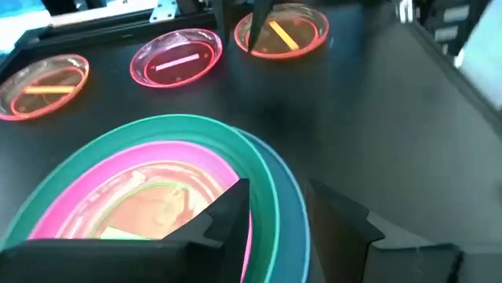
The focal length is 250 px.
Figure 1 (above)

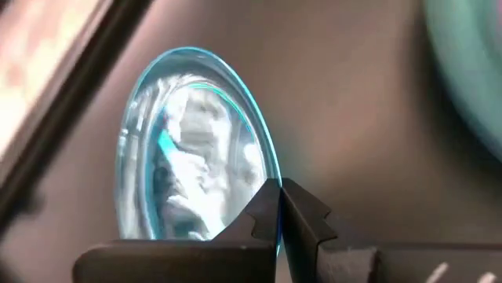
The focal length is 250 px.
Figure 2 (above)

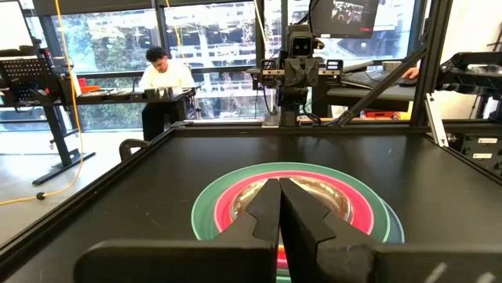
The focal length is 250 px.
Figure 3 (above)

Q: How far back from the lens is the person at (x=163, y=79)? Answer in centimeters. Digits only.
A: 249.2
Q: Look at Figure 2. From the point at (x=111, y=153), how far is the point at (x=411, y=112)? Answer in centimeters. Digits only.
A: 22.3
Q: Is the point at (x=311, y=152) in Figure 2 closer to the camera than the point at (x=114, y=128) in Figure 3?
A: Yes
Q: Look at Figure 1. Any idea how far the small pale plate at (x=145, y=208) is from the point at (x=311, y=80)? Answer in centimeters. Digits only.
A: 27.2
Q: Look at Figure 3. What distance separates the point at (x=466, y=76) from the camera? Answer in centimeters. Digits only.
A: 71.8
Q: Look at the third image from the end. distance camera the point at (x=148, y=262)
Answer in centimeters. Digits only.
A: 3.5
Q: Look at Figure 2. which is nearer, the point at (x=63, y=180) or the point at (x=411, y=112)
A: point at (x=411, y=112)
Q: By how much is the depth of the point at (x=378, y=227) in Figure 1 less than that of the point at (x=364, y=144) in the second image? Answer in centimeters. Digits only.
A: 8.7
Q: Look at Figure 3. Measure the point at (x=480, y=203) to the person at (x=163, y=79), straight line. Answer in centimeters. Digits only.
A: 254.4
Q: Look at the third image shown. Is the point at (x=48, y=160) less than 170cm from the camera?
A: No
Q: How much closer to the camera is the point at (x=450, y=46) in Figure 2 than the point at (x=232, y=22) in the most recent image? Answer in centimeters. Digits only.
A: 292.8
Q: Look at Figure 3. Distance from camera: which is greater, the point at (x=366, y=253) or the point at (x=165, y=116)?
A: point at (x=165, y=116)
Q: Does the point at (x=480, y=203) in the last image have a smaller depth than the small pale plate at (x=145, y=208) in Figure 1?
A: No
